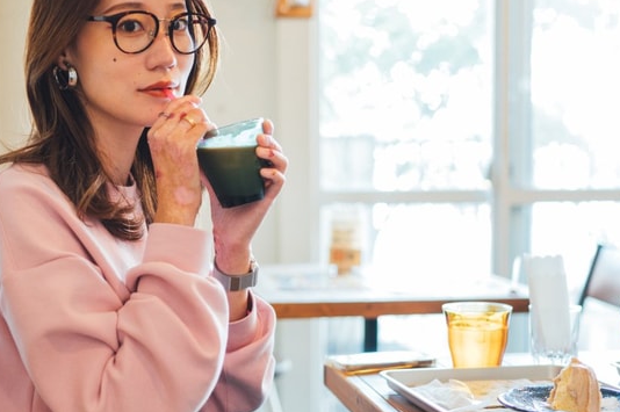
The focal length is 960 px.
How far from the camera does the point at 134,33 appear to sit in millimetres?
1246

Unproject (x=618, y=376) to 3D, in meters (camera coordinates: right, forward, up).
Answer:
(0.44, 1.43, -0.25)

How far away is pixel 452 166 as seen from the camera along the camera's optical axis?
12.1ft

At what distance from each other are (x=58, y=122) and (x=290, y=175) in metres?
2.18

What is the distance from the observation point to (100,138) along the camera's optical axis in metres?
1.30

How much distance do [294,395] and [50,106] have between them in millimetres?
2400

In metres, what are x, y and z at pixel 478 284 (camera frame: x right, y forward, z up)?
(0.44, 2.58, -0.21)

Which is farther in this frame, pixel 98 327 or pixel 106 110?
pixel 106 110

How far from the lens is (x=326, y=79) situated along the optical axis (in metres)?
3.59

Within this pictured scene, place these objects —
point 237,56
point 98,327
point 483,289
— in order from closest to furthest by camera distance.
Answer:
point 98,327, point 483,289, point 237,56

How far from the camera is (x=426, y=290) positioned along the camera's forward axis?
2480 mm

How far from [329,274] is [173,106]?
1.64 metres

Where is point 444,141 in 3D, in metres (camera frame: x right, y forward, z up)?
(0.50, 3.69, 0.24)

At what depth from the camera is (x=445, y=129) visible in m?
3.69

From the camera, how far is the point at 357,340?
12.2 feet

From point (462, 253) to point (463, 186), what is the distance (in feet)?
0.84

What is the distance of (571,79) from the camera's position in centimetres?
374

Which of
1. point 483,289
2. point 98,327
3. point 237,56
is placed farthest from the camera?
point 237,56

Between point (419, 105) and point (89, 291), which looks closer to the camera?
point (89, 291)

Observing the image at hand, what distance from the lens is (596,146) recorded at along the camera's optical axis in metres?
3.79

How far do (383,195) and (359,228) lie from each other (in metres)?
0.77

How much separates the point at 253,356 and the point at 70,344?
356 mm
